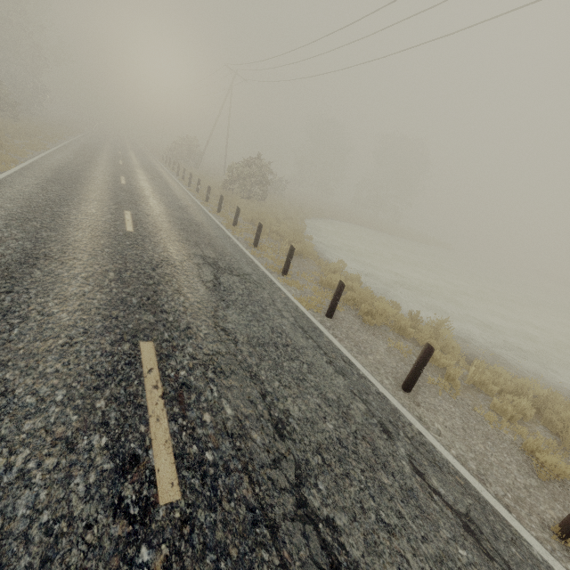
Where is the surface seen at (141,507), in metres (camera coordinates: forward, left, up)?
(2.30, 1.16, -1.80)

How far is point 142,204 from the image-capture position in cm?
1120

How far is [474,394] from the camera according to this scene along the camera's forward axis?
6.05m

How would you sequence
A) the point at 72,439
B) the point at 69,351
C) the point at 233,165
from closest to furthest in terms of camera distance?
1. the point at 72,439
2. the point at 69,351
3. the point at 233,165

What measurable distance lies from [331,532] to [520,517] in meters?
2.83

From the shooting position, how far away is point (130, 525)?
2.18 m

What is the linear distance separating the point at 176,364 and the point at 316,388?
6.79ft

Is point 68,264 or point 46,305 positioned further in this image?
point 68,264

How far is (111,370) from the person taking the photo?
3.46 meters

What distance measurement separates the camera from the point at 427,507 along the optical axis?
10.3 ft

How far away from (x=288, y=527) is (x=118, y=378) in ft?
7.90

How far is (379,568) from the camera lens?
243 centimetres

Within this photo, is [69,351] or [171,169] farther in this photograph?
[171,169]

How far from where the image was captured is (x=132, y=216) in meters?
9.31

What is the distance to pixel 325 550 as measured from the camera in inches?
95.3

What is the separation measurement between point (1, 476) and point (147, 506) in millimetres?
1145

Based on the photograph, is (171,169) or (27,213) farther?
(171,169)

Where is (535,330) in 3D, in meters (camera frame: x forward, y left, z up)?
(14.47, -12.73, -2.33)

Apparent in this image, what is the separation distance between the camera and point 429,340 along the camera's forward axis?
729 centimetres

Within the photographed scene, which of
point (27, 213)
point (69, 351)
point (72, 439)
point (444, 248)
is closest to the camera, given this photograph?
point (72, 439)

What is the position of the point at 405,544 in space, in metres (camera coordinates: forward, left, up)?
(2.68, -1.13, -2.44)
